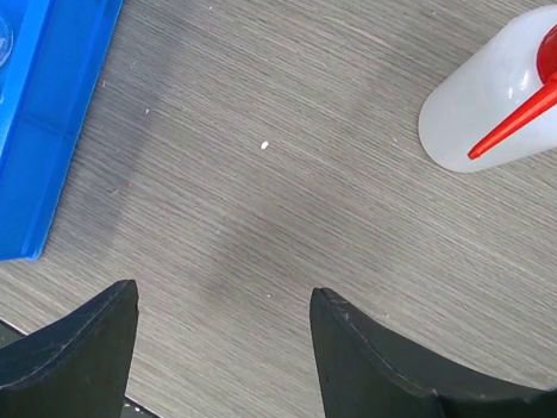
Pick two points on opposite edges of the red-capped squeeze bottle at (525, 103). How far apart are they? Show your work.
True span ≈ 5.6 cm
Edges: (502, 29), (541, 151)
Span in pixels = √((541 - 502)² + (151 - 29)²) = 128 px
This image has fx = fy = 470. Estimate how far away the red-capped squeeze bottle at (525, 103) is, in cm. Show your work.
Distance = focal length × true span / span in pixels = 470 × 5.6 / 128 = 20.6 cm
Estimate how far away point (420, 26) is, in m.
0.290
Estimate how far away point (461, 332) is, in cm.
29.2
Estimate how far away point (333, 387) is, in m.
0.117
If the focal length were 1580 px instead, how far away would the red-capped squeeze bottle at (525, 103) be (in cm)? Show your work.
Distance = focal length × true span / span in pixels = 1580 × 5.6 / 128 = 69.1 cm
